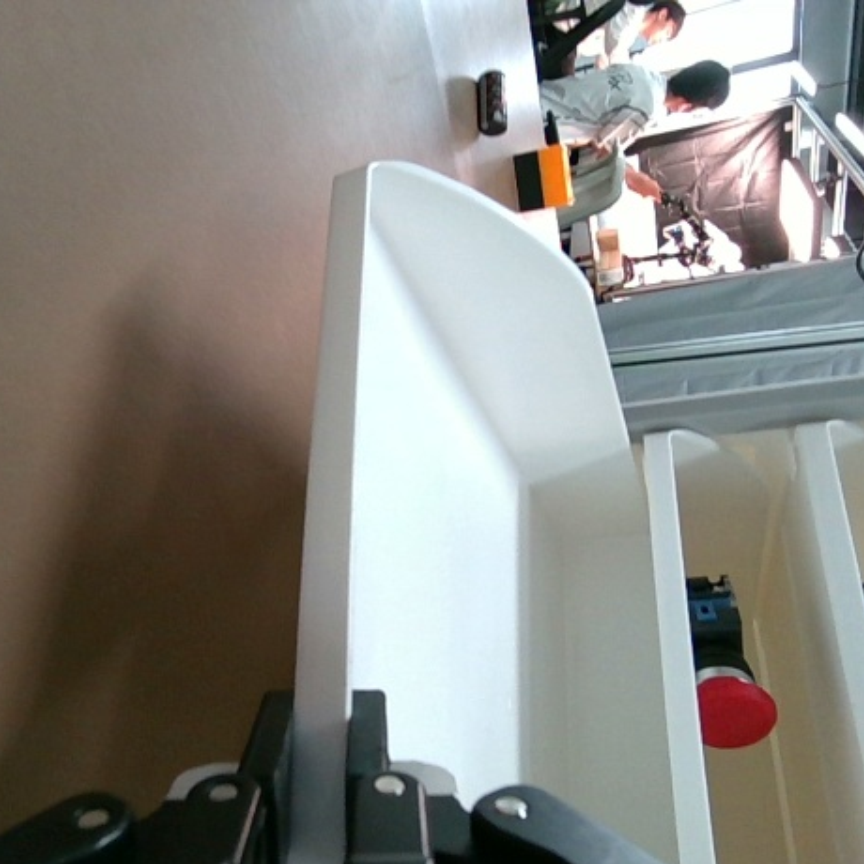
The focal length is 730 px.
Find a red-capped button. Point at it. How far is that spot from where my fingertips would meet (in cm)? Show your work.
Where the fingertips would meet: at (324, 734), depth ≈ 16.4 cm
Red-capped button: at (737, 712), depth ≈ 29.6 cm
Forward = object depth - fingertip depth = 29.6 - 16.4 = 13.2 cm
Right of the fingertips ≈ 16.1 cm
Down from the fingertips ≈ 4.2 cm
Total distance = sqrt(forward^2 + right^2 + down^2) = sqrt(13.2^2 + 16.1^2 + 4.2^2) = 21.2 cm
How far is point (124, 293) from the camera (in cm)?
22.7
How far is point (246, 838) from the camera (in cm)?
10.6
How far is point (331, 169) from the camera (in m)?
0.389
